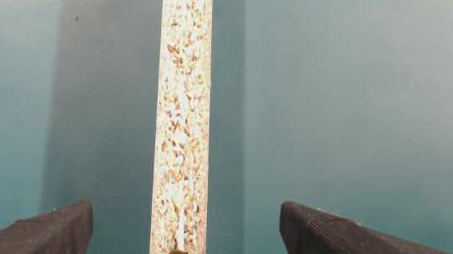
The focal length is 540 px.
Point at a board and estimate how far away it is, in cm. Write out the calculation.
Location: (181, 119)
Edges: (153, 182), (208, 183)
Span in pixels = √((208 - 153)² + (183 - 182)²) = 55 px
Physical span ≈ 1.4 cm
Depth = focal length · physical span / span in pixels = 540 · 1.4 / 55 = 13.7 cm
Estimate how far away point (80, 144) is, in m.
0.196
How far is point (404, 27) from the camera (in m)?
0.214
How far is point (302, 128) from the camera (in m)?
0.201
